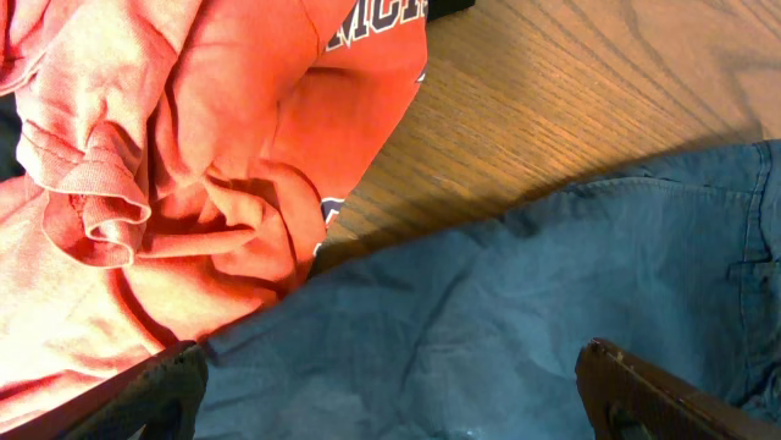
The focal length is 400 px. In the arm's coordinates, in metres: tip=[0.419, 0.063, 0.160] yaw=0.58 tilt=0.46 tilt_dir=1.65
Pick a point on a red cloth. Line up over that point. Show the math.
Red cloth: at (210, 122)
Going straight down, the gripper lands at: (331, 257)
Gap right in the picture ~ -0.062 m
Gap up in the picture ~ 0.074 m
Picture right, in the arm's axes = (cos(yaw), sin(yaw)) = (cos(0.58), sin(0.58)) = (0.836, 0.548)
Picture up, in the arm's axes = (-sin(yaw), cos(yaw)) = (-0.548, 0.836)
Move = gap right * picture right + gap up * picture up = -0.062 * (0.836, 0.548) + 0.074 * (-0.548, 0.836) = (-0.092, 0.028) m
Target = tip + move = (0.419, 0.063) + (-0.092, 0.028) = (0.327, 0.091) m
Distance to move = sqrt((-0.092)**2 + 0.028**2) = 0.096 m
Lined up before moving (within 0.02 m)? 0.096 >= 0.02, so no
